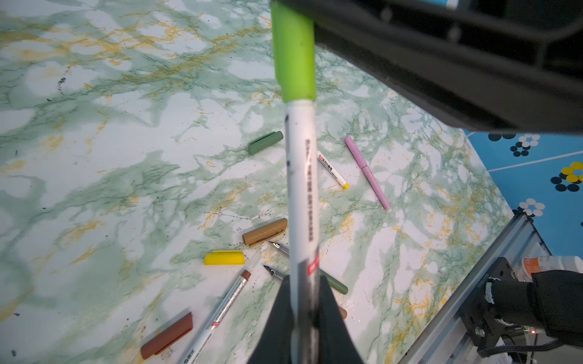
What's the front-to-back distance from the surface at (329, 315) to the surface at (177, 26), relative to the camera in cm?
~24.4 centimetres
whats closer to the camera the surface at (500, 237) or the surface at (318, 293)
the surface at (318, 293)
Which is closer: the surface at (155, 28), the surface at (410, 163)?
the surface at (155, 28)
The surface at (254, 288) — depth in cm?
~23.4 centimetres
